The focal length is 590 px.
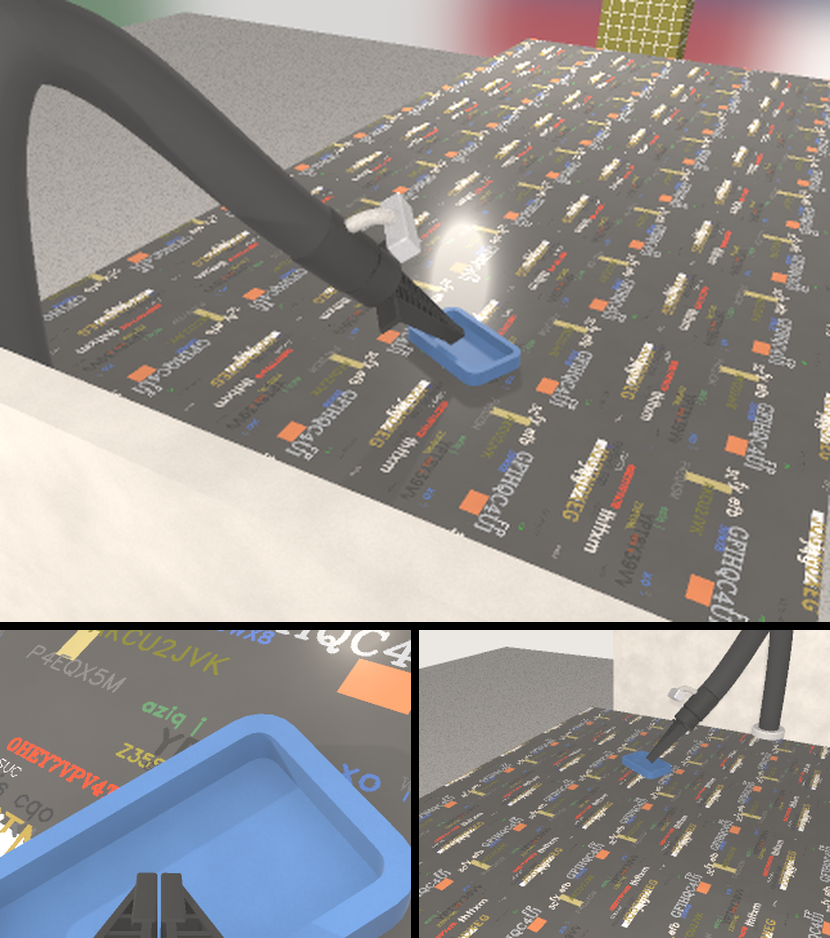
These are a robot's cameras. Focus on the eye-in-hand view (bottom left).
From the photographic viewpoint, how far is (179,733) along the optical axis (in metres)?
0.204

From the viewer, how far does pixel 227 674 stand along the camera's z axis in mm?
216

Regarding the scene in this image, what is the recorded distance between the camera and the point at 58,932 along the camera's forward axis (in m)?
0.165

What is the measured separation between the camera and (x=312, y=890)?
160 mm

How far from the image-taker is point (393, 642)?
0.689ft

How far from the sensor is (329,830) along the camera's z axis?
0.555 feet

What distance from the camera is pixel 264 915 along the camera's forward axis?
15.8 centimetres

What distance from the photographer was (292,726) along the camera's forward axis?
0.176 meters
